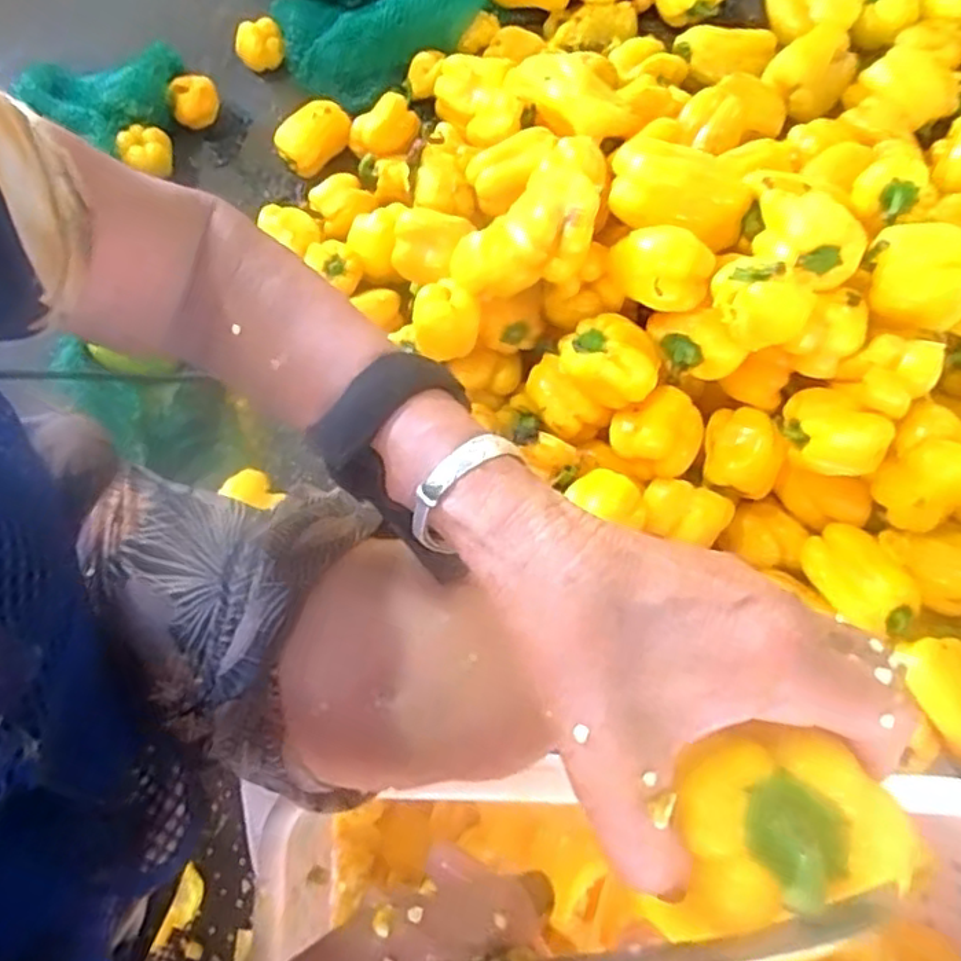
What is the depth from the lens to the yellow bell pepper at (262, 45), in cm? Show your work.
Edges: (262, 16), (262, 75)
Real size parallel to the image plane: about 7.8 cm
Apparent size = 75 - 16 = 59 px
Focal length: about 780 px
Depth = focal length * real size / apparent size = 780 * 7.8 / 59 = 103.1 cm
